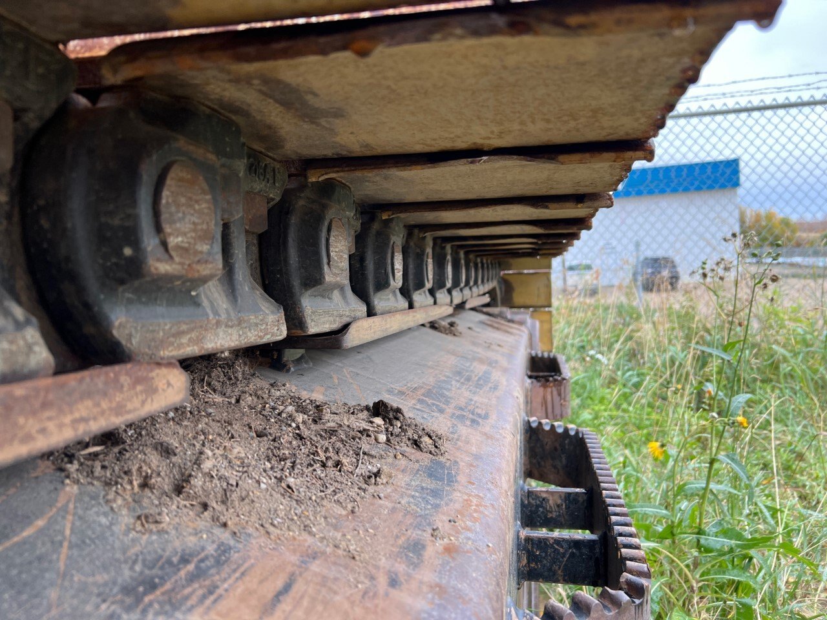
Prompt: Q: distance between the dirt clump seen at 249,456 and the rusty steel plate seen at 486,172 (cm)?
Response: My estimate is 33.3 cm.

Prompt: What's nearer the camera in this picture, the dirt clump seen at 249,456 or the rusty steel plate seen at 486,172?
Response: Pretty sure it's the dirt clump.

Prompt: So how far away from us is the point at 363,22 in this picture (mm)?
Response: Looks like 469 mm.

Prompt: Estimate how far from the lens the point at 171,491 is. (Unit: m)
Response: Close to 0.511 m.

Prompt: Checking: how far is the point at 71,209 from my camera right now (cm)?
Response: 48.0 cm or so.

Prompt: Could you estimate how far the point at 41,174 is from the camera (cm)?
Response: 48.5 cm from the camera.

